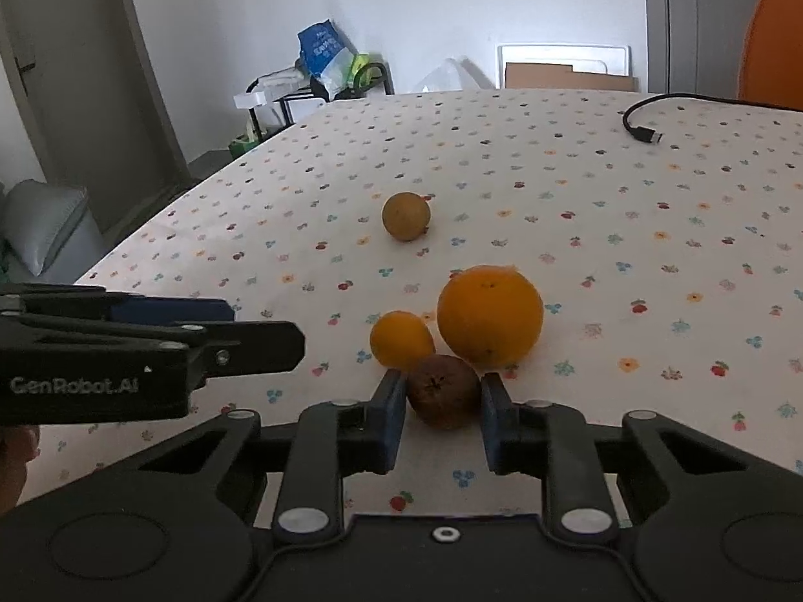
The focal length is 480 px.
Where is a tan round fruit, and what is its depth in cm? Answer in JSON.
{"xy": [406, 216], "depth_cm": 25.3}
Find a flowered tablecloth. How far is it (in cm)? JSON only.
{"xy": [690, 240], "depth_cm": 22.0}
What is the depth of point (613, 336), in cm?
18.1
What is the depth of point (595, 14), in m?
1.35
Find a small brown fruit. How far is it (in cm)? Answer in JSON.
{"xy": [444, 390], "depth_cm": 13.6}
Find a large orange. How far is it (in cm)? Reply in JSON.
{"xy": [490, 314], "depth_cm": 16.6}
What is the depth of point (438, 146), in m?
0.36
